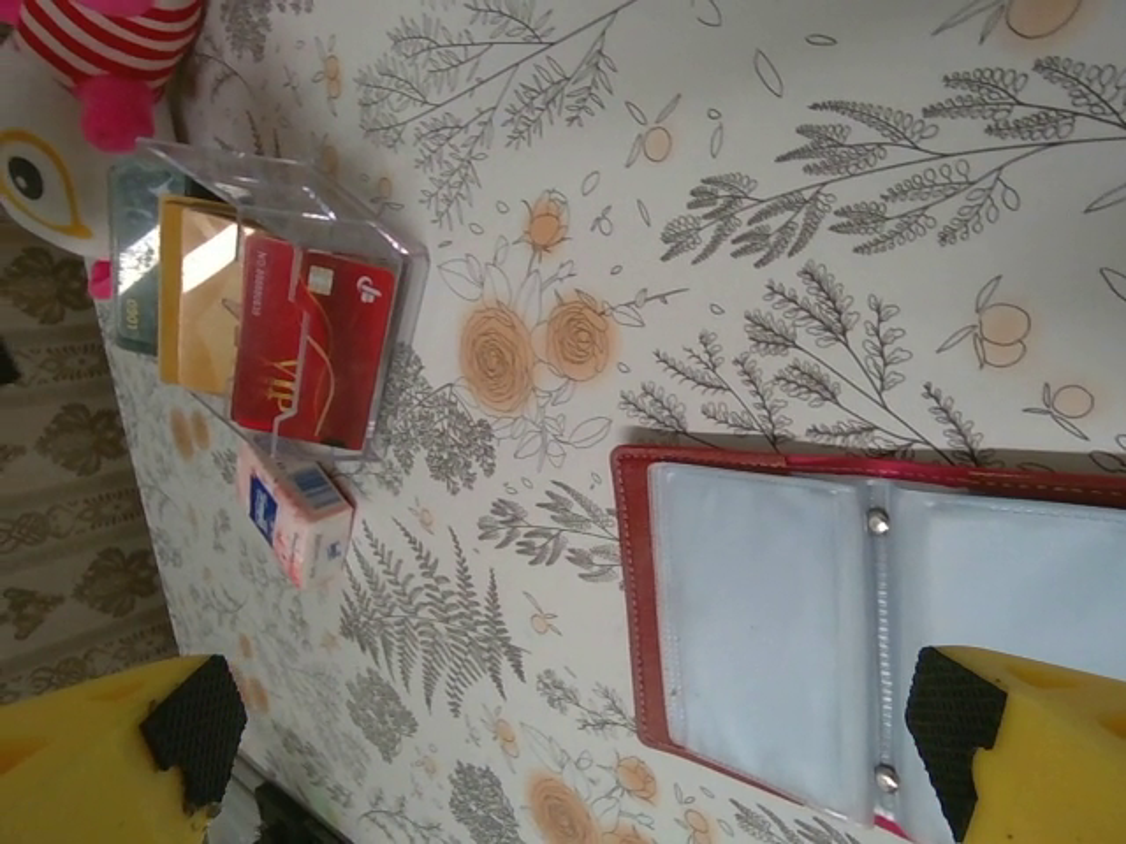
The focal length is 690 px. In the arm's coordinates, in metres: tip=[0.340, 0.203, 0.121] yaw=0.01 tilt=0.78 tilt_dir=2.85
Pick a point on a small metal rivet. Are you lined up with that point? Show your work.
Small metal rivet: pixel (877, 517)
Spot straight below the gripper: (860, 495)
Error right in the image ≈ 0.005 m
Error up in the image ≈ -0.005 m
Image right, in the arm's axes = (cos(yaw), sin(yaw)) = (cos(0.01), sin(0.01)) = (1.000, 0.010)
Image up, in the arm's axes = (-sin(yaw), cos(yaw)) = (-0.010, 1.000)
Move = error right × image right + error up × image up = 0.005 × (1.000, 0.010) + (-0.005) × (-0.010, 1.000) = (0.005, -0.005) m
Goal = tip + move = (0.340, 0.203) + (0.005, -0.005) = (0.345, 0.198) m
Distance to move = √(0.005² + (-0.005)²) = 0.007 m
Lined up (within 0.02 m)? 0.007 < 0.02, so yes
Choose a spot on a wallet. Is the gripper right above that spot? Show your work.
Wallet: pixel (792, 581)
Spot straight below the gripper: (860, 495)
Error right in the image ≈ -0.015 m
Error up in the image ≈ -0.027 m
Image right, in the arm's axes = (cos(yaw), sin(yaw)) = (cos(0.01), sin(0.01)) = (1.000, 0.010)
Image up, in the arm's axes = (-sin(yaw), cos(yaw)) = (-0.010, 1.000)
Move = error right × image right + error up × image up = -0.015 × (1.000, 0.010) + (-0.027) × (-0.010, 1.000) = (-0.015, -0.027) m
Goal = tip + move = (0.340, 0.203) + (-0.015, -0.027) = (0.325, 0.176) m
Distance to move = √((-0.015)² + (-0.027)²) = 0.031 m
Lined up (within 0.02 m)? 0.031 ≥ 0.02, so no
